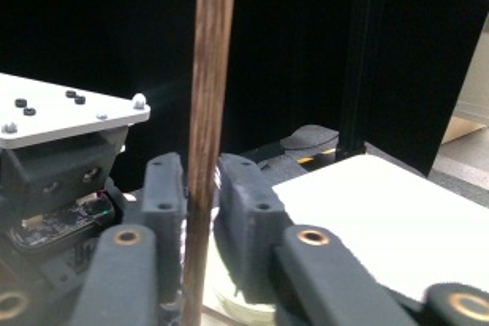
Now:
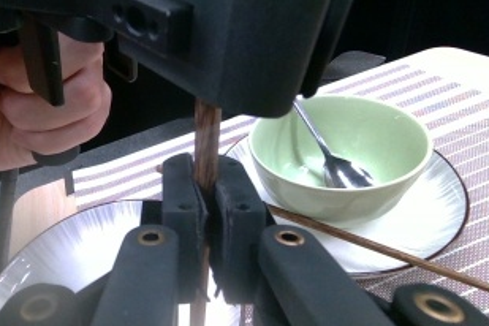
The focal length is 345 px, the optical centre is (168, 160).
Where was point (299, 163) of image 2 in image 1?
hidden
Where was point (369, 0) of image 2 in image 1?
[322, 83]
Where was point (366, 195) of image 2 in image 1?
hidden
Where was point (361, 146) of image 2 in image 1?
hidden
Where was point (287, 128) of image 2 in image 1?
hidden
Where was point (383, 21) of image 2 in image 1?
[335, 101]
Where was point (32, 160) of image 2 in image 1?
hidden
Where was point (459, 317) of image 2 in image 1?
on the gripper
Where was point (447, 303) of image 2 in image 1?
on the gripper
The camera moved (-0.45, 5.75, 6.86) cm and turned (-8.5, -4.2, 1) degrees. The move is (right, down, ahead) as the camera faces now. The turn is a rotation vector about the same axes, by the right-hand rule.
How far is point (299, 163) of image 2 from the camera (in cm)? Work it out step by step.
Match in image 1: hidden, so can't triangulate
Estimated depth ≈ 31.4 cm
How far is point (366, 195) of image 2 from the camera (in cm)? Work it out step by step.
Match in image 1: hidden, so can't triangulate
Estimated depth ≈ 20.8 cm
